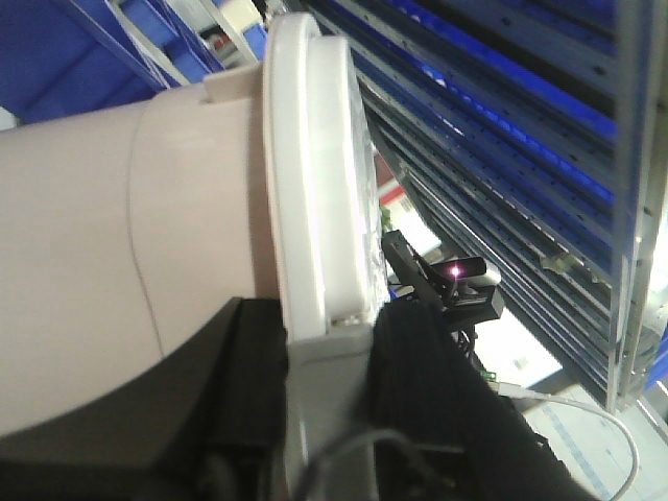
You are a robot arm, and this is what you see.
- I need the depth offset of the white bin at (x=115, y=231) relative to the grey latch at (x=324, y=397), please.
- Roughly 1 inch.
- More than 3 inches between the camera and the spot at (x=316, y=156)?
- Yes.
- Which has the larger distance to the camera, the spot at (x=514, y=151) or the spot at (x=604, y=145)?
- The spot at (x=514, y=151).
